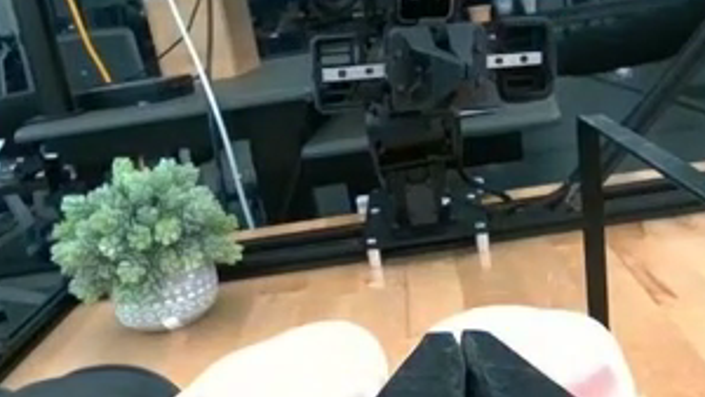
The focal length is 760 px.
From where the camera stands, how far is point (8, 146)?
2.17m

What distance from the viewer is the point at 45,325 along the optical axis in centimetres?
73.1

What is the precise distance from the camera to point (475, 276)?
2.243ft

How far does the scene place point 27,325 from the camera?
0.70m

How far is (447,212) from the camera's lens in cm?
76.4

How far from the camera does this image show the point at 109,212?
2.055ft

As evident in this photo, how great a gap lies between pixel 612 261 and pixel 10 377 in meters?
0.52

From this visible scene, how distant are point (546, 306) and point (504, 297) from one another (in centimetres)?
4.1

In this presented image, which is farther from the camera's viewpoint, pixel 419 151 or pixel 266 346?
pixel 419 151

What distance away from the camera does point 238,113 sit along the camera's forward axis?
42.78 inches

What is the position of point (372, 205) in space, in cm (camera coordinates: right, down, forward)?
(2.3, 0.9, 84.9)

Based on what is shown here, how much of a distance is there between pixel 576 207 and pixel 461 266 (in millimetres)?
135

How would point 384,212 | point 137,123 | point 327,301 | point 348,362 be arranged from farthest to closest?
point 137,123 → point 384,212 → point 327,301 → point 348,362

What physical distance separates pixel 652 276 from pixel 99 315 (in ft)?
1.68

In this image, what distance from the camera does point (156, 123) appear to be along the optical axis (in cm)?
111.5

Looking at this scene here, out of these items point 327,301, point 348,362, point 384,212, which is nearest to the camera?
point 348,362

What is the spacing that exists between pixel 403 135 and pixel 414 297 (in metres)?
0.16

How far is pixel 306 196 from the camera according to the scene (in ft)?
3.67

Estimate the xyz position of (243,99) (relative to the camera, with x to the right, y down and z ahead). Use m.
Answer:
(-0.153, -0.139, 1.097)

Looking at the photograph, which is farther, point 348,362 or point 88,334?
point 88,334

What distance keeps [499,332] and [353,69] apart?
29.6 cm

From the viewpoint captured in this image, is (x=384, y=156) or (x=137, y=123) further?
(x=137, y=123)

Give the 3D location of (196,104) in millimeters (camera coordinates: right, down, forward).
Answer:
(-223, -134, 1114)
